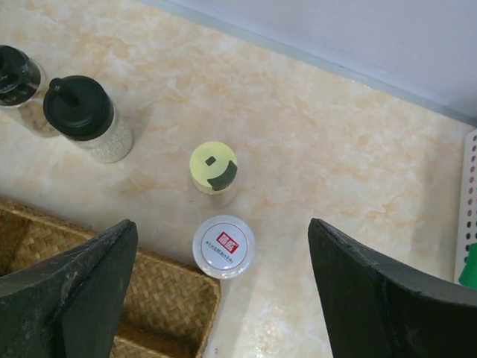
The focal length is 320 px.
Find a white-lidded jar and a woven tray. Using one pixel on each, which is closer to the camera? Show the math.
White-lidded jar: at (223, 246), depth ~ 30.8 cm
Woven tray: at (172, 294), depth ~ 38.7 cm
Compare the depths: 30.8 < 38.7
Closer to the camera: white-lidded jar
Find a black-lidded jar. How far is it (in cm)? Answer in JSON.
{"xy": [8, 77], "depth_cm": 31.1}
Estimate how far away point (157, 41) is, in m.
0.45
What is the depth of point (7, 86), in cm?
31.2
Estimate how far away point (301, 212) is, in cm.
41.8
